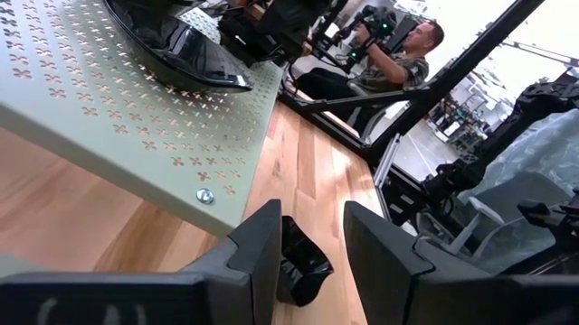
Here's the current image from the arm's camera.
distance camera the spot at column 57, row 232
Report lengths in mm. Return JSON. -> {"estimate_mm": 227}
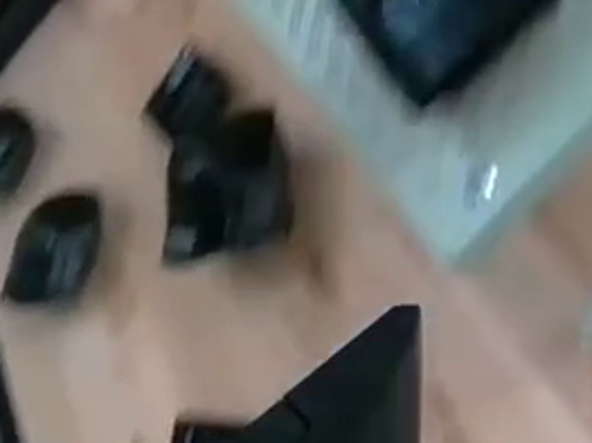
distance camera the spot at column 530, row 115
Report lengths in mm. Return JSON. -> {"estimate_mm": 196}
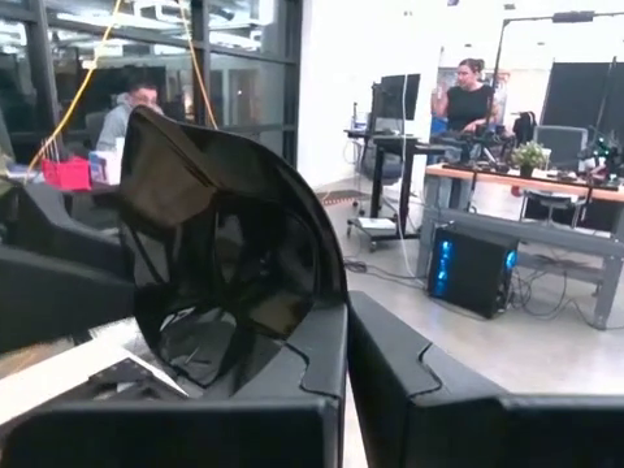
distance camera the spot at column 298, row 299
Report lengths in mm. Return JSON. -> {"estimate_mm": 118}
